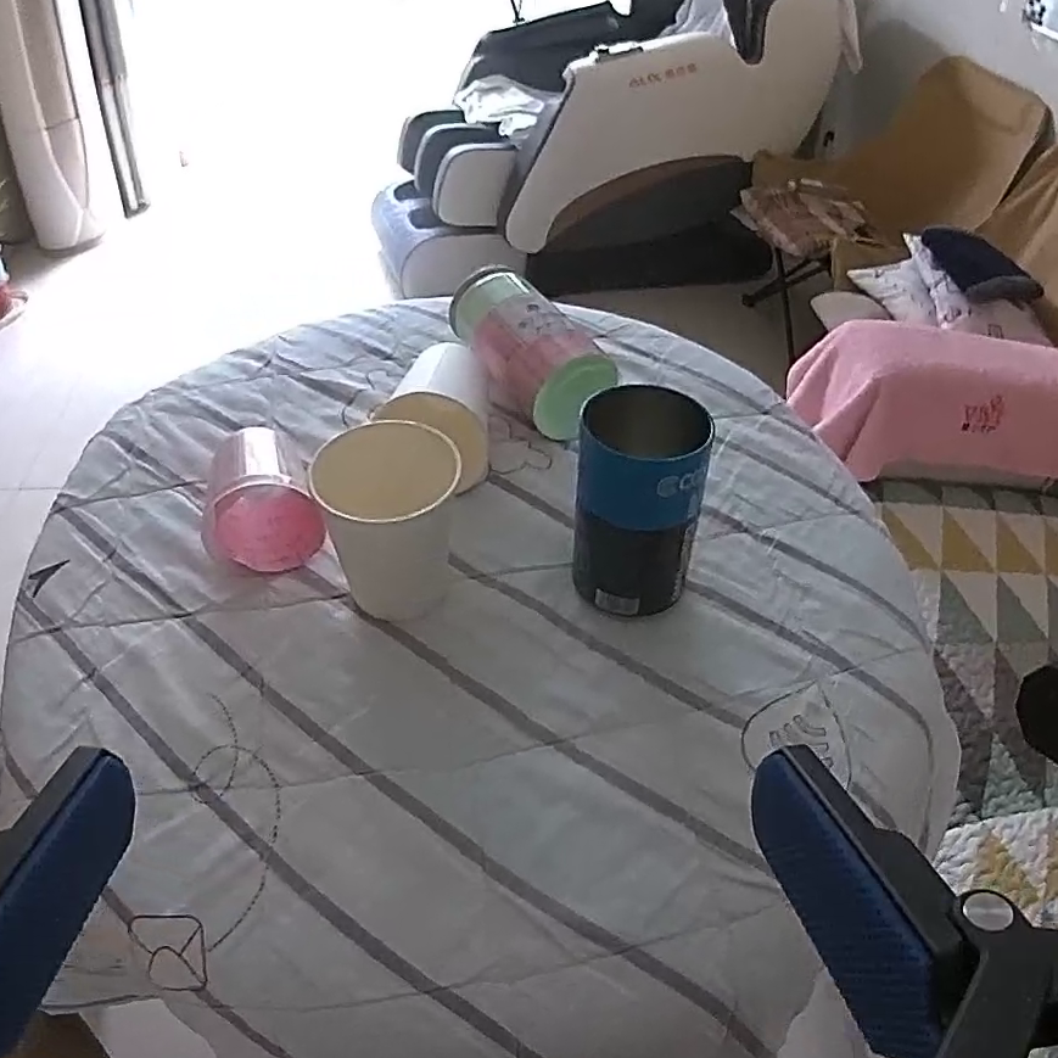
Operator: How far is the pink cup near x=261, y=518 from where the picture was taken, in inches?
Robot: Roughly 15.9 in.
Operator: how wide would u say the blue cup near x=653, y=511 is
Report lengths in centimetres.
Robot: Roughly 6.2 cm.
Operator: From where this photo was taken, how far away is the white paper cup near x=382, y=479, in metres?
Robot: Roughly 0.372 m.
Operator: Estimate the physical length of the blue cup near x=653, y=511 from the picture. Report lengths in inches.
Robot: Roughly 4.8 in.
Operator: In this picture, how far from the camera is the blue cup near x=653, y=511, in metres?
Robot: Roughly 0.343 m.
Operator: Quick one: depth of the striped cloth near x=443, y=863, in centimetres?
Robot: Roughly 30.9 cm.
